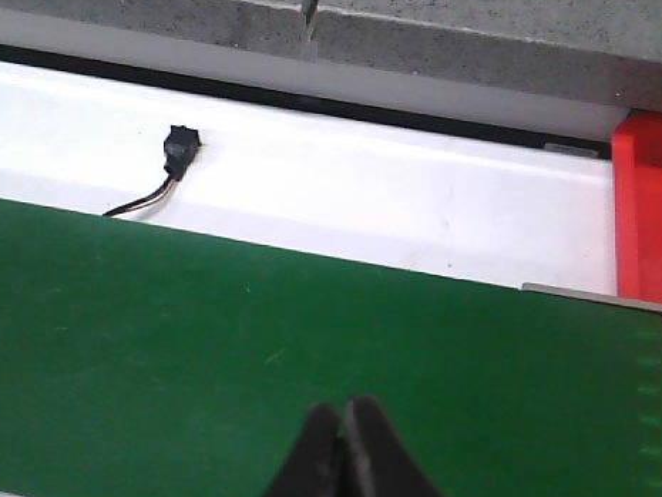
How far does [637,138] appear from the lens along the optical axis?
0.486 m

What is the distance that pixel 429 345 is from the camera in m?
0.336

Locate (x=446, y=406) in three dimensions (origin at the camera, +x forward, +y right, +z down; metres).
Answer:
(0.318, 0.053, 0.072)

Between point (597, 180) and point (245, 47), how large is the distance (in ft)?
0.858

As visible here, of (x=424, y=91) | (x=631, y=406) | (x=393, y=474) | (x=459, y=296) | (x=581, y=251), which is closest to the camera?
(x=393, y=474)

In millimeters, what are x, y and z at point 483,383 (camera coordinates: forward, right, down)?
(325, 71, 63)

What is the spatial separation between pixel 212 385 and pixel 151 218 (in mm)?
177

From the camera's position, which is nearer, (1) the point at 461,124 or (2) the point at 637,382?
(2) the point at 637,382

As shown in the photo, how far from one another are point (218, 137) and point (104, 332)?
21.4cm

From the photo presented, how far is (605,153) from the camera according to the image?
512mm

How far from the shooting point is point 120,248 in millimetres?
365

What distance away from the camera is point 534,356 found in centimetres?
33.4

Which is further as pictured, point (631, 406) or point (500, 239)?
point (500, 239)

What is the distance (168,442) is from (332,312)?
9.7 cm

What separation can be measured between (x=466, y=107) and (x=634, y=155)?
0.385 ft

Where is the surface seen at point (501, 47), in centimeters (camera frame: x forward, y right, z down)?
(44.3, 10.7, -12.5)

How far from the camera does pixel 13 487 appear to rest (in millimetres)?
293

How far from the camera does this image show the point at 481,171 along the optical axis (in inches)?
19.61

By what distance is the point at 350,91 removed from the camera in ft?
1.683

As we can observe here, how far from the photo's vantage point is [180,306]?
345mm

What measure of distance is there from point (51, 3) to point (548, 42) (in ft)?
1.087

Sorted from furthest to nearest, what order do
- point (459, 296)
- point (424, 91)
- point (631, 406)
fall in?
point (424, 91) → point (459, 296) → point (631, 406)

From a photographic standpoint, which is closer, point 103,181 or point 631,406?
point 631,406
